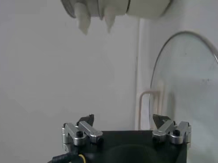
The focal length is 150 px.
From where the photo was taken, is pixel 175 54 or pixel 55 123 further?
pixel 55 123

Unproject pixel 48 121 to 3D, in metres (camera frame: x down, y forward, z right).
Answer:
(0.186, 0.686, -0.281)

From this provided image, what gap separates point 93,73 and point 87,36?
0.527 ft

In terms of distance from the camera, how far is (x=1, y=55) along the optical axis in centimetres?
65.0

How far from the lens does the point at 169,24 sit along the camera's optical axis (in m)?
0.302

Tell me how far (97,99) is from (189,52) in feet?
1.642

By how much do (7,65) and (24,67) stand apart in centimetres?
7.3

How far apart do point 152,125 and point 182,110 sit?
16.5cm

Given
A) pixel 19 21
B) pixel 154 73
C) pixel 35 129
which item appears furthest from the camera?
pixel 35 129

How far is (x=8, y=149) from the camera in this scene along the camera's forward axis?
703mm

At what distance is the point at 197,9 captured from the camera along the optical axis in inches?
8.12

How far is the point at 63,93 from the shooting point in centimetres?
66.9

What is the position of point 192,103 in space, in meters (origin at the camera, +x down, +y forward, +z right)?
(0.033, 0.209, 0.123)

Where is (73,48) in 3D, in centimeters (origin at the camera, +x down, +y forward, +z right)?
(-14.3, 64.4, -15.4)

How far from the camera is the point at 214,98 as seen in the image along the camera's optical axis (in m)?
0.165

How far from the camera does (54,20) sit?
0.628 m

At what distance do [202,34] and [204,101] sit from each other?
0.091 metres

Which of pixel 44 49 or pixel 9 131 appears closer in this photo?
pixel 44 49

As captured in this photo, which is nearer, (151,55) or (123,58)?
(151,55)

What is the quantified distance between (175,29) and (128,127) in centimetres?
51.9

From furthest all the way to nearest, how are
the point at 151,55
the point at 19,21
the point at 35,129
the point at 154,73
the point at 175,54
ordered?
1. the point at 35,129
2. the point at 19,21
3. the point at 151,55
4. the point at 154,73
5. the point at 175,54

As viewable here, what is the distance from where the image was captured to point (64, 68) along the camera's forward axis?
0.655 meters

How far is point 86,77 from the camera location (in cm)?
65.9
